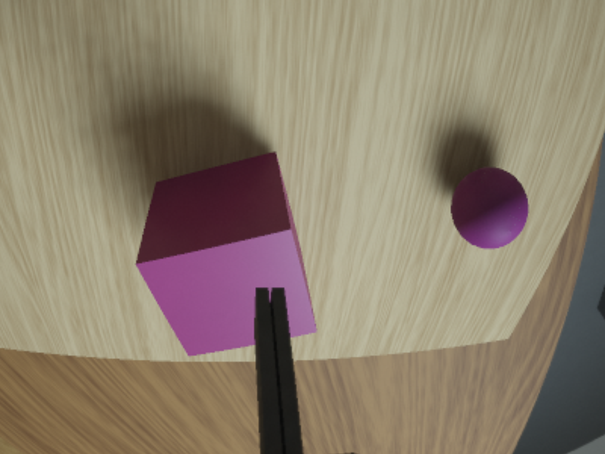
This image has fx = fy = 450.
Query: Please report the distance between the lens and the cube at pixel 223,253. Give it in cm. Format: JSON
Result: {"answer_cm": 15.5}
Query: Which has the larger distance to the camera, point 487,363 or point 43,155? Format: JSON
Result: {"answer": "point 487,363"}
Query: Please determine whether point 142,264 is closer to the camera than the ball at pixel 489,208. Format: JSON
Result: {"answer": true}
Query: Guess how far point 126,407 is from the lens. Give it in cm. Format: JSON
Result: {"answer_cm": 31.3}
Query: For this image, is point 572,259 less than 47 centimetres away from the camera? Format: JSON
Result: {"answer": true}
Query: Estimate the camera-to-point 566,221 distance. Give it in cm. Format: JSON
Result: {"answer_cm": 25.5}
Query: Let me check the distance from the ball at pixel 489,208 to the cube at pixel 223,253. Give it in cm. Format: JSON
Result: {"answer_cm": 12.0}
